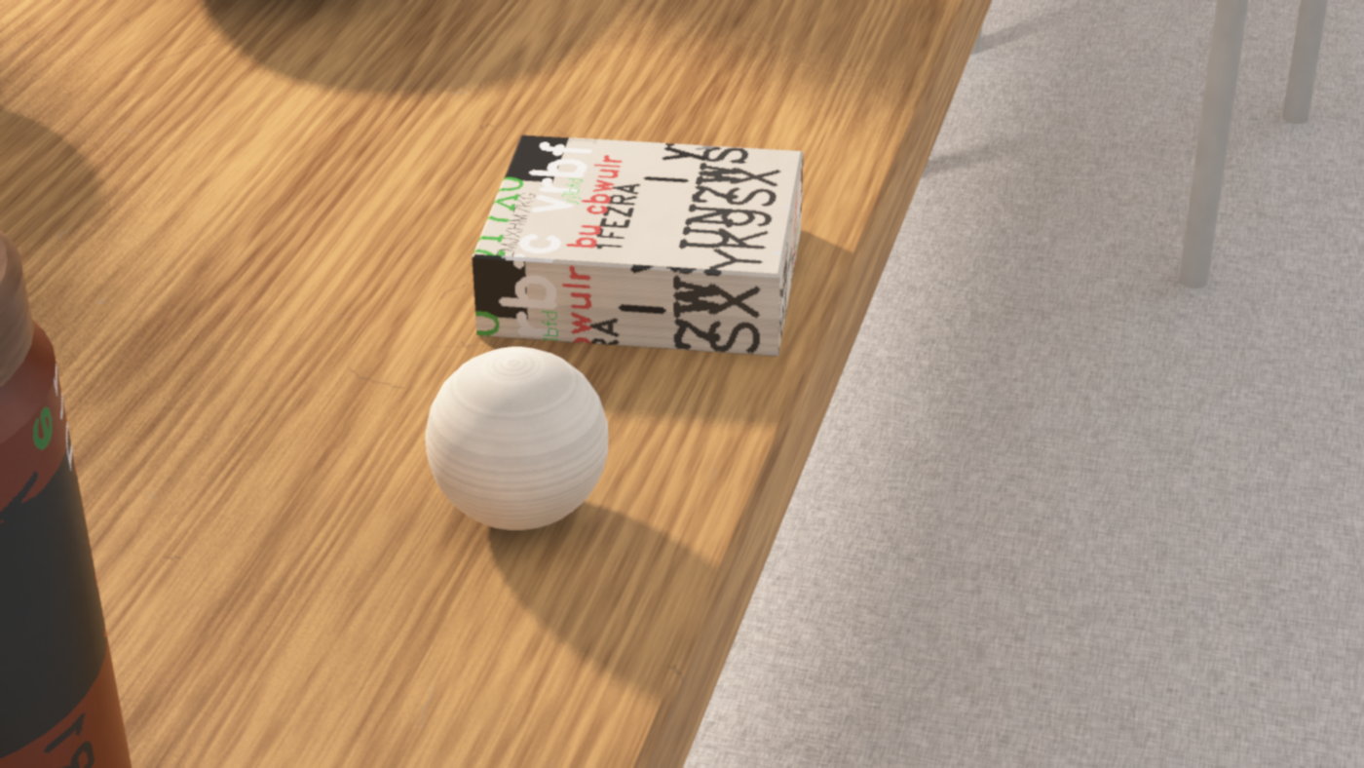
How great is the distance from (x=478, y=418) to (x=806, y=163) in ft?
0.680

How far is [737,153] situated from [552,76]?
118 mm

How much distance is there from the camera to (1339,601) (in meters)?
1.838

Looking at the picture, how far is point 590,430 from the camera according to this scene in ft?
1.741

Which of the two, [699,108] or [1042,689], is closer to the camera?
[699,108]

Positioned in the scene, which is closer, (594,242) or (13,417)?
(13,417)

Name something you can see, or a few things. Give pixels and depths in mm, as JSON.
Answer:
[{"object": "ball", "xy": [516, 439], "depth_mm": 521}]

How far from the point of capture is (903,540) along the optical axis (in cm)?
190.6

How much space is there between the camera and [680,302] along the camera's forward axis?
60.3cm

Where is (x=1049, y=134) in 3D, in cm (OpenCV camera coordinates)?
(39.6, -26.8, 249.1)

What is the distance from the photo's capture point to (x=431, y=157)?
0.702 metres

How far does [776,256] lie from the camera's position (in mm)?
602

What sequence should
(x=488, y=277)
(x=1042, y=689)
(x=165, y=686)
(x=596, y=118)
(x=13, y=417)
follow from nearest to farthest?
(x=13, y=417)
(x=165, y=686)
(x=488, y=277)
(x=596, y=118)
(x=1042, y=689)

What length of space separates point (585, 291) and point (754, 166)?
2.73 inches

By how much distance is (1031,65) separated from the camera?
263.0cm

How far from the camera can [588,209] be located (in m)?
0.624

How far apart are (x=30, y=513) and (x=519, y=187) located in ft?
0.932

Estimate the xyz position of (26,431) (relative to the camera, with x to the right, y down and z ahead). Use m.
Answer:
(-0.102, 0.007, 0.360)
